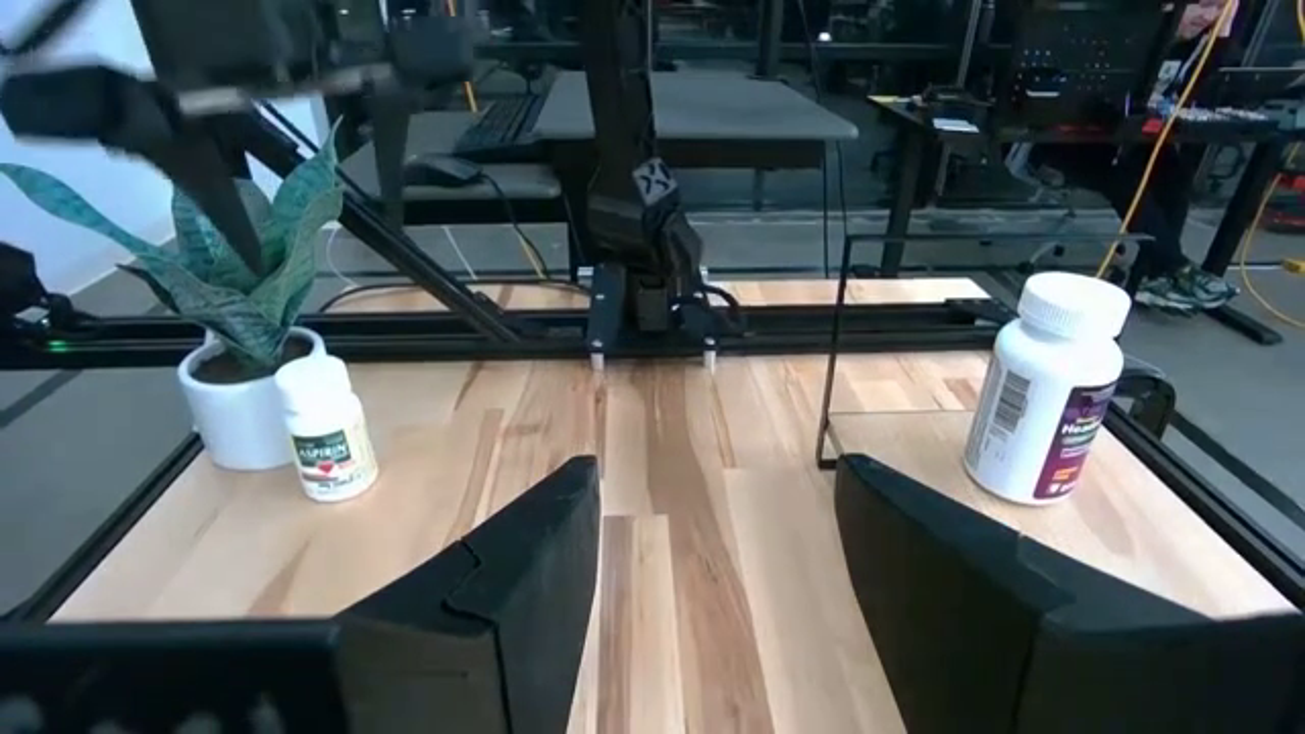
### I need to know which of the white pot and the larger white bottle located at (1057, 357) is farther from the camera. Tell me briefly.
The white pot.

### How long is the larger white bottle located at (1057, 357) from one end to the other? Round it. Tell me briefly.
Around 14 centimetres, longest side.

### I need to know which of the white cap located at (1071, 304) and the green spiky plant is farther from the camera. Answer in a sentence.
That's the green spiky plant.

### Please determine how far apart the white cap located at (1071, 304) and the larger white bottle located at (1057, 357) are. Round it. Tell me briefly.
About 3 centimetres apart.

